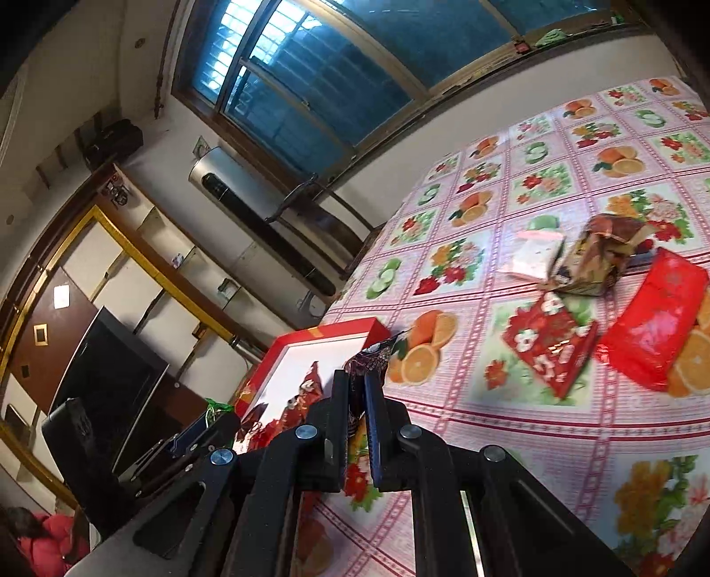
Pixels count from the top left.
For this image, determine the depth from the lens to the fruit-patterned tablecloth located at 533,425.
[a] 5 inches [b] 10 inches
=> [a]
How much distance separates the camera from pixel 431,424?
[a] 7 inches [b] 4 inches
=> [a]
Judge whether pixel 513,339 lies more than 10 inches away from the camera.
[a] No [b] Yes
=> [a]
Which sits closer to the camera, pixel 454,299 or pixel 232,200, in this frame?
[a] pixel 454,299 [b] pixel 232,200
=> [a]
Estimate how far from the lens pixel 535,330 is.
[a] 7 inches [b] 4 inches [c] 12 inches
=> [a]
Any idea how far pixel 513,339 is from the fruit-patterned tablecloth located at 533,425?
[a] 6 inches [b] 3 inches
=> [b]
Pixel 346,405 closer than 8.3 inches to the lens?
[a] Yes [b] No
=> [a]
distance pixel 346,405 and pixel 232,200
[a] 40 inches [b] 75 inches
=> [b]
